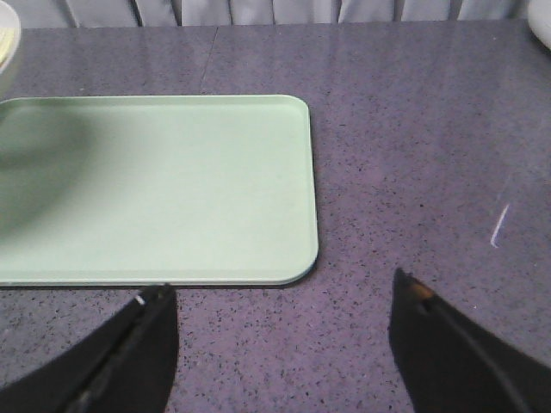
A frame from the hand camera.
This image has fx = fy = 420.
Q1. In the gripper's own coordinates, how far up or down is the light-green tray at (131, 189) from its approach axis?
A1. It's 6 centimeters down.

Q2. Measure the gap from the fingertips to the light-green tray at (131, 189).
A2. Close to 32 centimeters.

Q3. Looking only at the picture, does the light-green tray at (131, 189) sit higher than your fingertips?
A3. Yes.

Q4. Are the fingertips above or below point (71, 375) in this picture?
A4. The fingertips appear above point (71, 375) in the picture.

